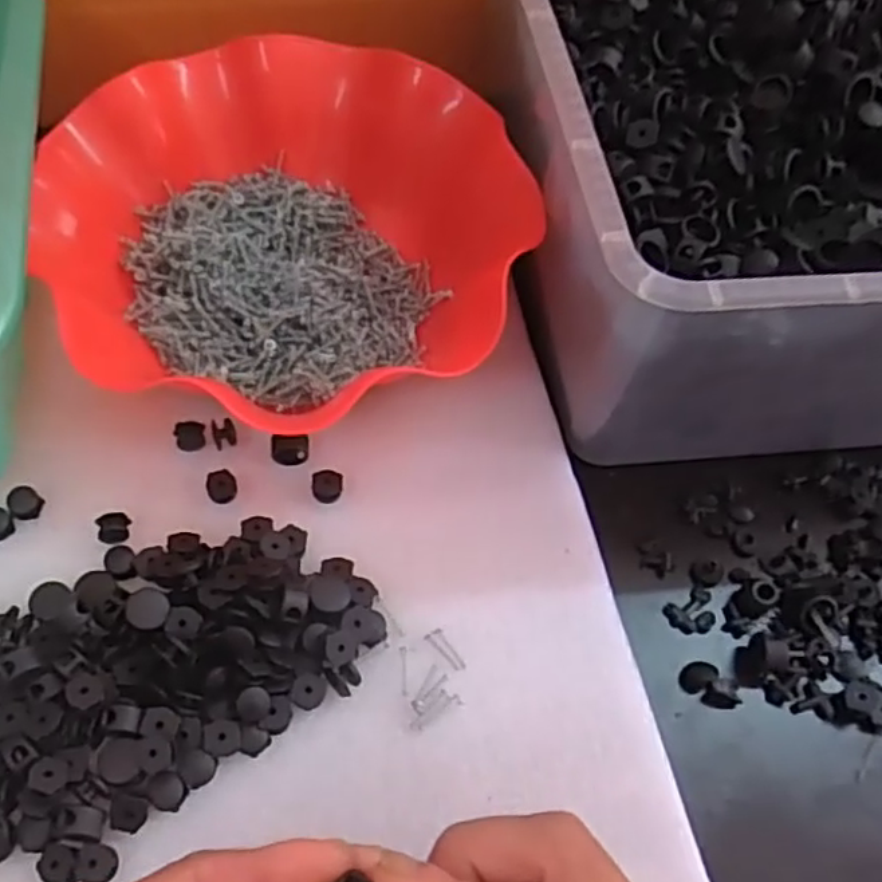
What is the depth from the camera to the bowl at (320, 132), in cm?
38.5
